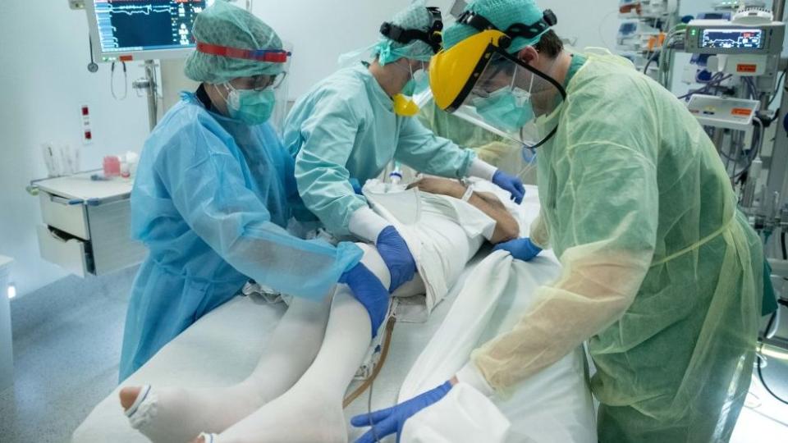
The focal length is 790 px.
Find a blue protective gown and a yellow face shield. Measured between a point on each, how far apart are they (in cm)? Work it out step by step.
Blue protective gown: pixel (216, 226), depth ≈ 216.2 cm
Yellow face shield: pixel (495, 89), depth ≈ 202.2 cm
Difference across the image ≈ 82.5 cm
Depth difference = 216.2 − 202.2 = 14.0 cm
Straight-line distance = √(difference across the image² + depth difference²) = √(82.5² + 14.0²) = 83.7 cm
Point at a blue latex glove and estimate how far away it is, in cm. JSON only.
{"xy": [368, 294], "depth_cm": 219.3}
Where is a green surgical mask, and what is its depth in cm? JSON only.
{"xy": [506, 108], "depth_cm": 206.0}
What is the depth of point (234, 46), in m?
2.36
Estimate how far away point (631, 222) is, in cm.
170.3
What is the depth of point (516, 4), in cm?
195.7
